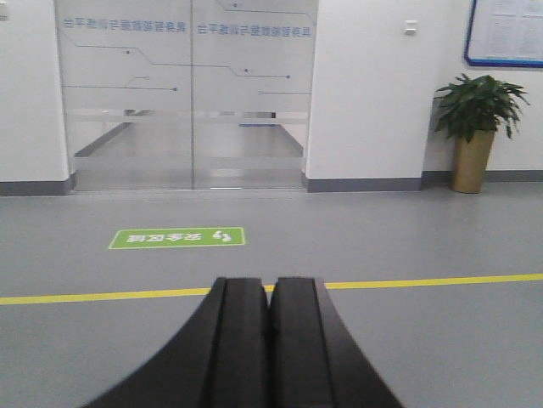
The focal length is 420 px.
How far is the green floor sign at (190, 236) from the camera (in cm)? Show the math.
Actual size ≈ 74.6 cm
Endpoints: (112, 239), (243, 235)
Apparent size = √((243 − 112)² + (239 − 235)²) = 131 px
Depth = focal length × actual size / apparent size = 420 × 74.6 / 131 = 239.2 cm
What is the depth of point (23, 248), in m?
2.254
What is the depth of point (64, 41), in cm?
290.8
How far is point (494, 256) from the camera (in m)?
2.311
